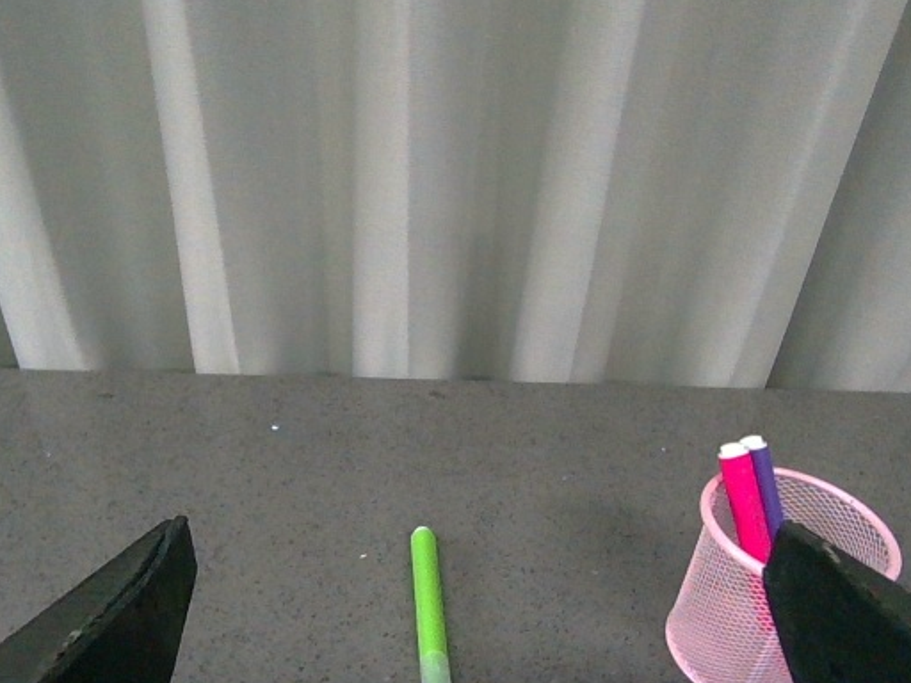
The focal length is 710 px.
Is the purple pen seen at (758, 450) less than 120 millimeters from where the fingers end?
no
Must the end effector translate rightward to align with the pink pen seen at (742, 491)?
yes
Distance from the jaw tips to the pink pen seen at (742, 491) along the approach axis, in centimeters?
19.6 centimeters
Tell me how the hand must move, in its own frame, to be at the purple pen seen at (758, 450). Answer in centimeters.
right by 15.6 centimeters, then down by 11.8 centimeters, then forward by 19.9 centimeters
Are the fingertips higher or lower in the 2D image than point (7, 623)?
higher
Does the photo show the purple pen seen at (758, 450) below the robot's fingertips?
no
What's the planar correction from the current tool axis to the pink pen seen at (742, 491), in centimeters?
right by 15.2 centimeters, then down by 13.9 centimeters
